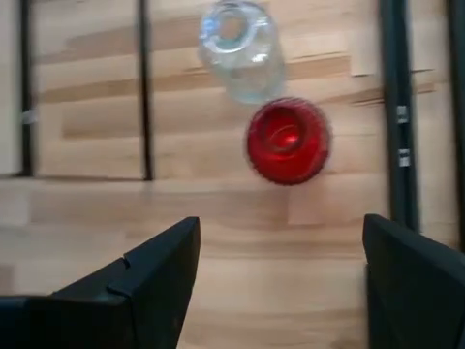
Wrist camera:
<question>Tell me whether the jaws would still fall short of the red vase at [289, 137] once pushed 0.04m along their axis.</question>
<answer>Yes</answer>
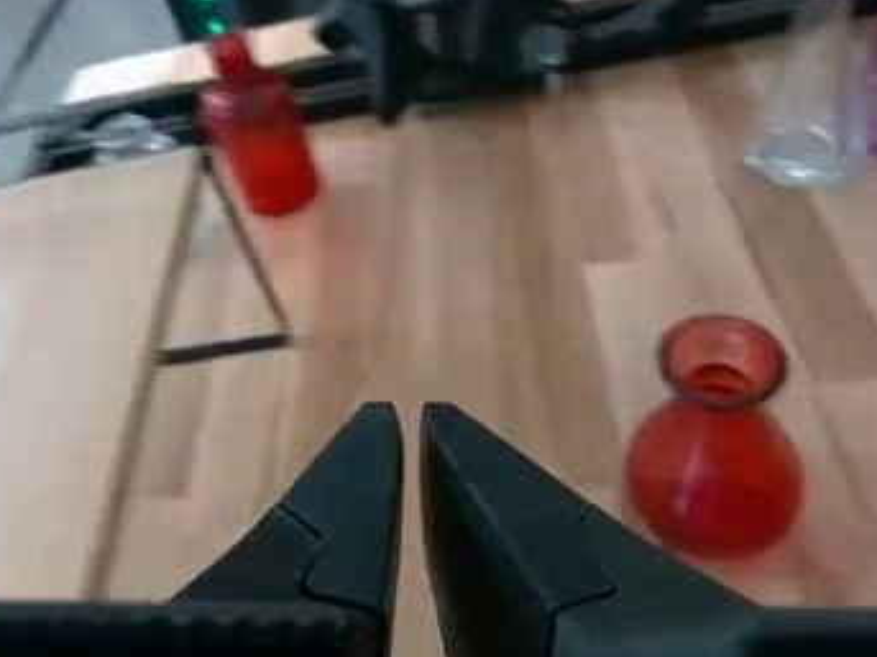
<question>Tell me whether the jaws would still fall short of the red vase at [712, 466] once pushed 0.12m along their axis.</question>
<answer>Yes</answer>
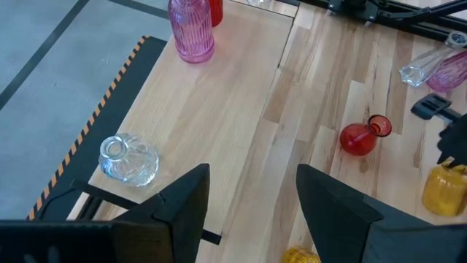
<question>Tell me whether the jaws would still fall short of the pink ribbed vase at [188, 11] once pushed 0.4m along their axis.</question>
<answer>No</answer>
